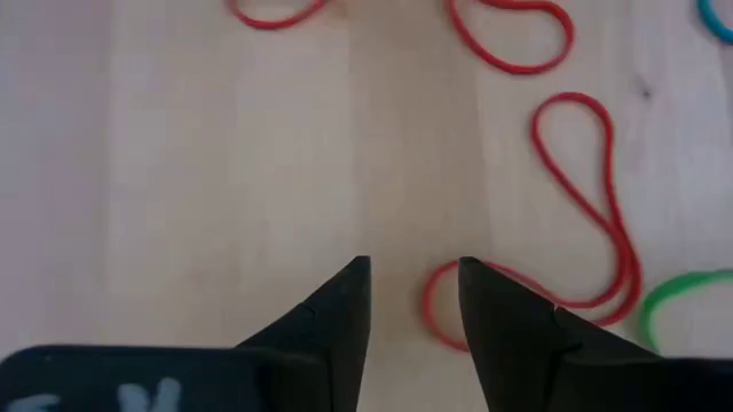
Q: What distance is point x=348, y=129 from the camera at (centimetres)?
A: 14.0 centimeters
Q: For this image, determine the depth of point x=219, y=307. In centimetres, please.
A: 13.3 centimeters
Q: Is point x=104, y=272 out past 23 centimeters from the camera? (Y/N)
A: N
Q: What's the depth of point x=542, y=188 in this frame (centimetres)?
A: 13.5 centimeters
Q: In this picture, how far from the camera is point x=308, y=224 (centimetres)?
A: 13.6 centimeters
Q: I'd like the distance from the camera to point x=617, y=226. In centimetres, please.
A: 13.2 centimeters
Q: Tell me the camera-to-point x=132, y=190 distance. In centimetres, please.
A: 13.9 centimeters
